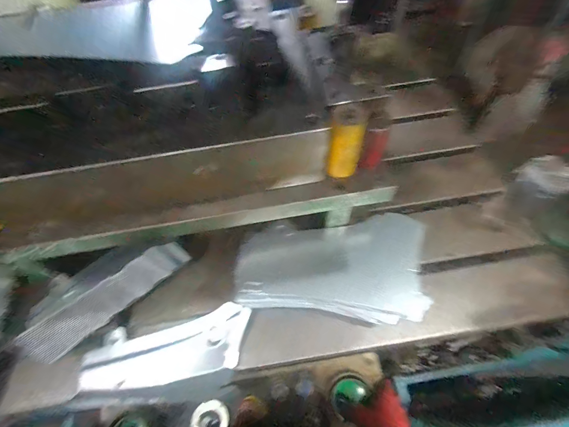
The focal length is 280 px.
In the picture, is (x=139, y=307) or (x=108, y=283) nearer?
(x=108, y=283)

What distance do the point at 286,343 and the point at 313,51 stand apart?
1.816ft

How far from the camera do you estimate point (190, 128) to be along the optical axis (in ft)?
1.333

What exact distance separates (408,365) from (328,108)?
71.0 cm

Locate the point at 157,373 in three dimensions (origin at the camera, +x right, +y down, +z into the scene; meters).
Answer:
(-0.229, 0.288, 0.503)

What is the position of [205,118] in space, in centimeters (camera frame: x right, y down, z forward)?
(-11.2, -13.4, 39.4)

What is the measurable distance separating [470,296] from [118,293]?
2.189 feet

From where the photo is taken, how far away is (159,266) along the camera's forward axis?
512mm

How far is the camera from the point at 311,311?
573 millimetres

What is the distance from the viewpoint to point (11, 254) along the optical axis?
46.4cm

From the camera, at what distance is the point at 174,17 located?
481mm

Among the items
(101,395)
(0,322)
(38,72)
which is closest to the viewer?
(38,72)

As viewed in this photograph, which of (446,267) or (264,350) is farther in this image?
(446,267)

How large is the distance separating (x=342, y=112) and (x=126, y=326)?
55.2 cm

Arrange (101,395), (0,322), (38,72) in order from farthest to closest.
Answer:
1. (0,322)
2. (101,395)
3. (38,72)

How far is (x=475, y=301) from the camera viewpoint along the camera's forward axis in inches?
21.84

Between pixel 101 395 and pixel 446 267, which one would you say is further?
pixel 446 267

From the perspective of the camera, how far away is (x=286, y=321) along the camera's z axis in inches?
22.18

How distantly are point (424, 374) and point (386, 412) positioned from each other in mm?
372

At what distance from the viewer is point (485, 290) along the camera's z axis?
55.8cm

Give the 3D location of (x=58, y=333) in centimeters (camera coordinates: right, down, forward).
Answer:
(-38.8, 20.5, 47.7)

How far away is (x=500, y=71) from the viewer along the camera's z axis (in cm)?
126.1

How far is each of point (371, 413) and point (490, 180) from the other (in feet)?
1.879
